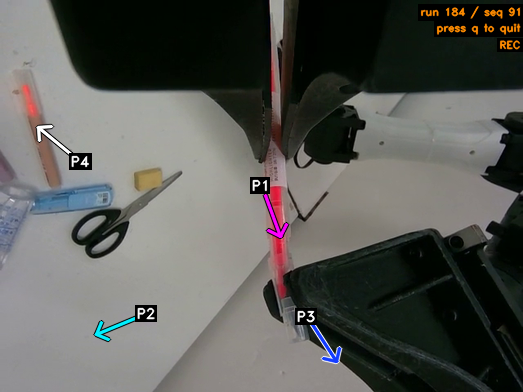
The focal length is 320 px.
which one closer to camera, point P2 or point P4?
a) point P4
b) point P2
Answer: a
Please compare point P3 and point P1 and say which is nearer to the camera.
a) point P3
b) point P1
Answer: b
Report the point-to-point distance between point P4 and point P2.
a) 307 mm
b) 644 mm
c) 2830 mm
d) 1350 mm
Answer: a
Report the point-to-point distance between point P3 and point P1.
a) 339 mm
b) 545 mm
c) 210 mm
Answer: b
